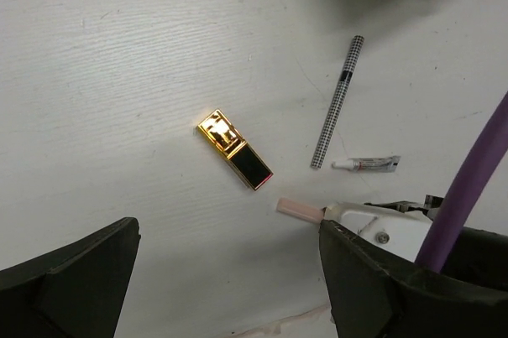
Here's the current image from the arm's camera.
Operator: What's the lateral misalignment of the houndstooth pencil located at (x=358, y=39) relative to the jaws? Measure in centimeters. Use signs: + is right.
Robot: +12
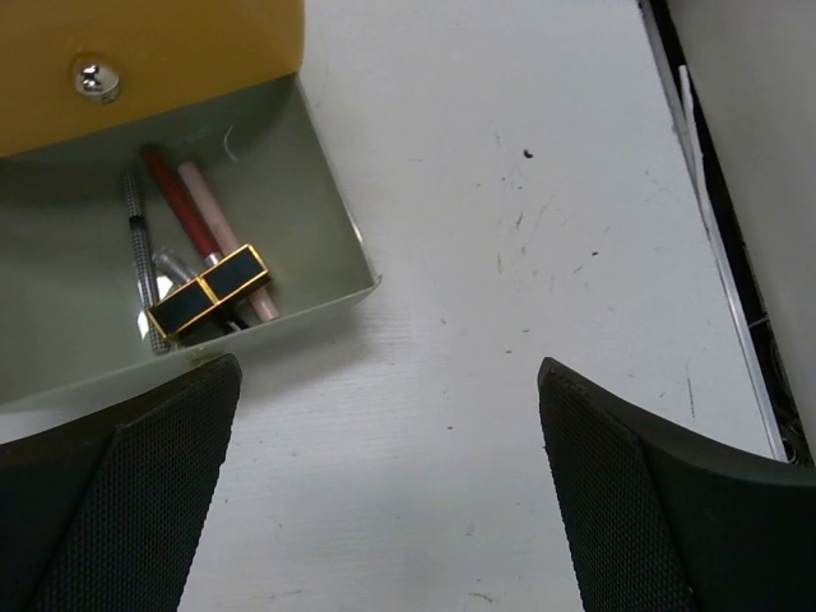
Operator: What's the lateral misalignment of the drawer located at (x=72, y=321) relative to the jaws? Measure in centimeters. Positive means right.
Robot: -22
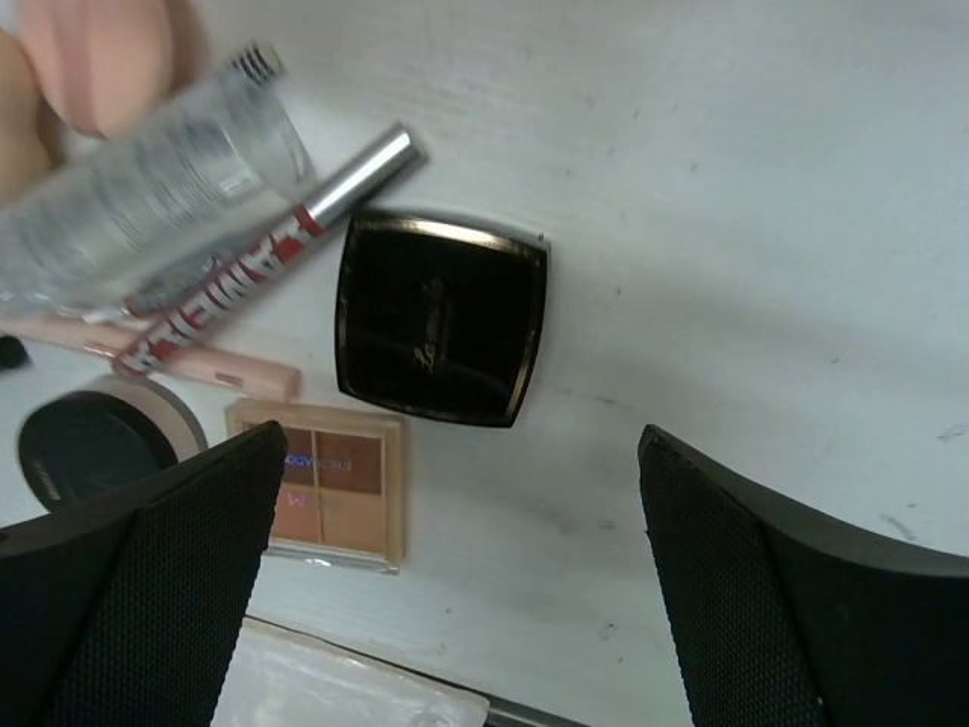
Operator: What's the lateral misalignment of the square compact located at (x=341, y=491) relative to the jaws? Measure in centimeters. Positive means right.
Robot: -5
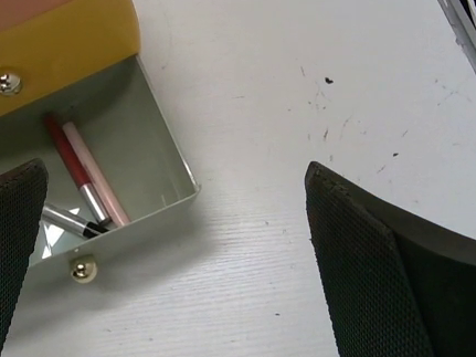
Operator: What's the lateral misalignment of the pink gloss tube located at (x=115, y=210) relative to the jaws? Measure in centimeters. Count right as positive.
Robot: -6
